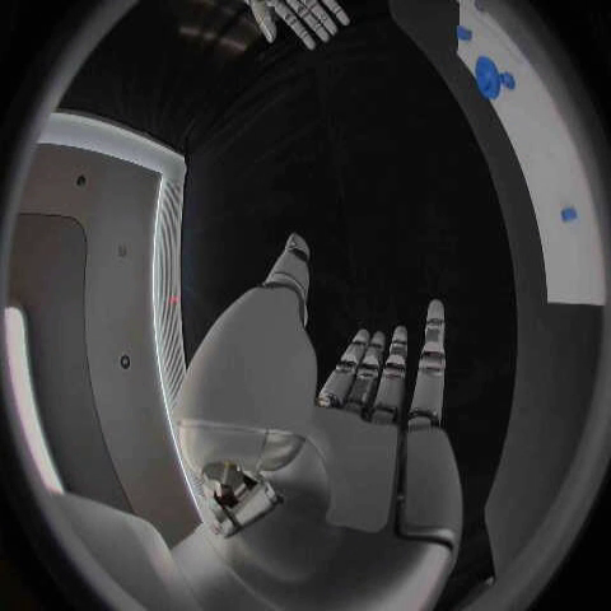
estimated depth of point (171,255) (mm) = 1236
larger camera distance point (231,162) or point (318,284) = point (231,162)
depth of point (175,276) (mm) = 1241
